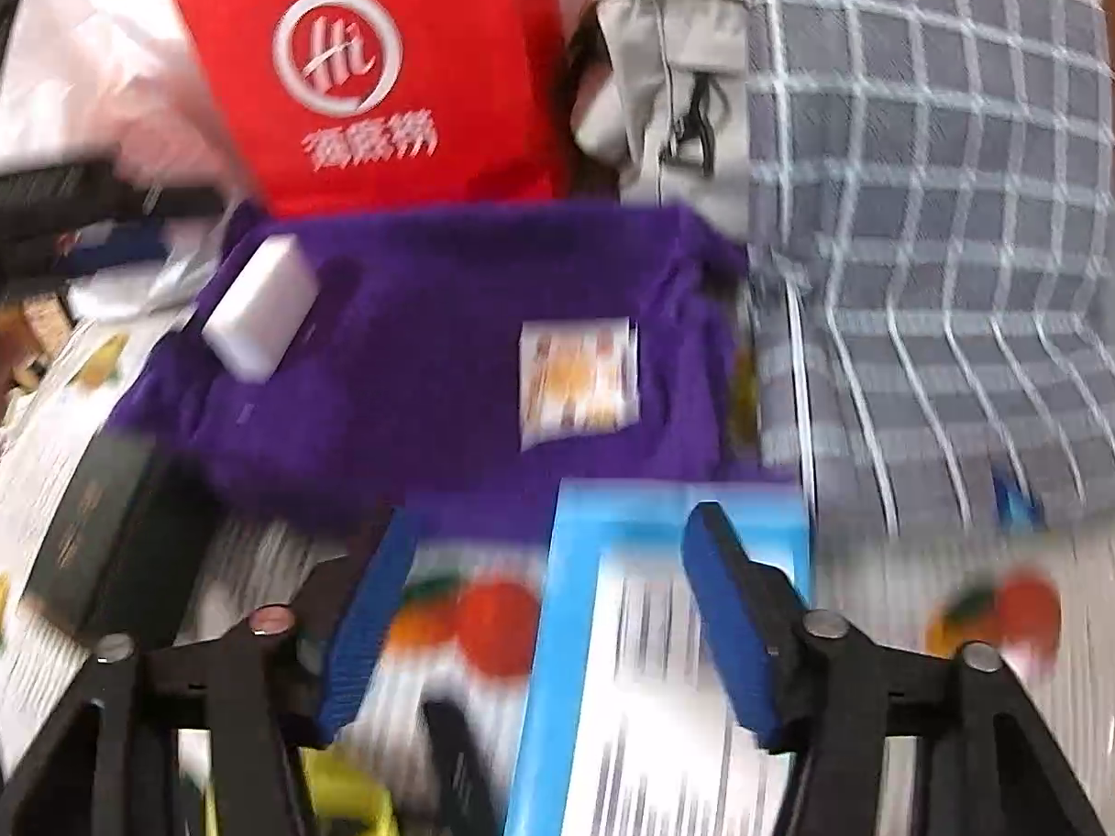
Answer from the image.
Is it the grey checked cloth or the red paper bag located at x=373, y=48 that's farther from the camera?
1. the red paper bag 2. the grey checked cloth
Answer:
1
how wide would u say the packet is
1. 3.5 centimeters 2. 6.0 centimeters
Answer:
2
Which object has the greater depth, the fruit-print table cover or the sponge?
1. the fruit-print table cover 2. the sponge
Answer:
2
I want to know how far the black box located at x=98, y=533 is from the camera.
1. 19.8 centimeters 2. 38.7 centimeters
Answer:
1
